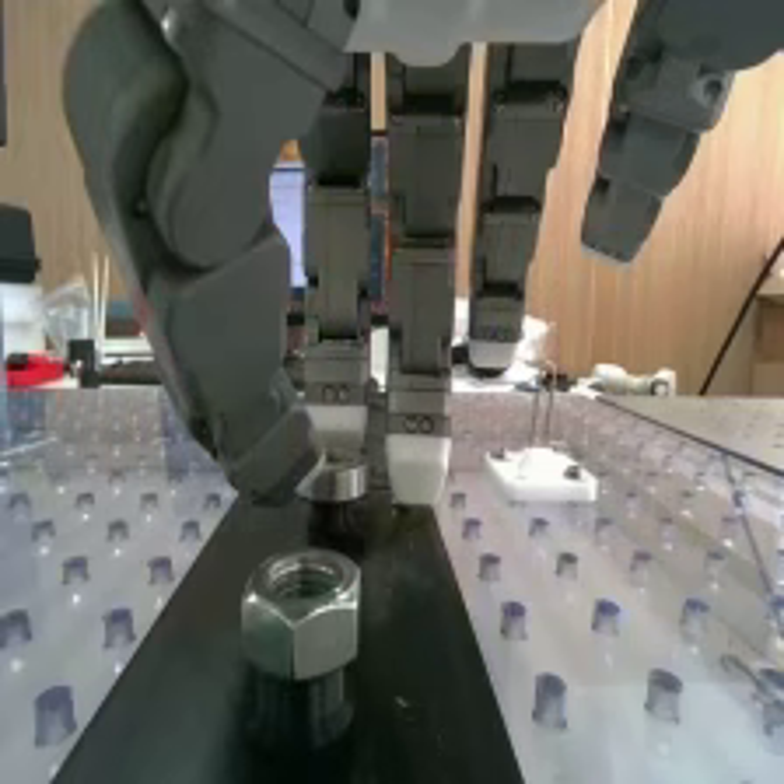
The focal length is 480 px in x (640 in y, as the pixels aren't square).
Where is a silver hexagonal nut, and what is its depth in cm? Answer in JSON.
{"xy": [299, 610], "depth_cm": 7.1}
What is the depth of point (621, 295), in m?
2.672
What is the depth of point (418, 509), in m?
0.150
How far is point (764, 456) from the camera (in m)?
0.261
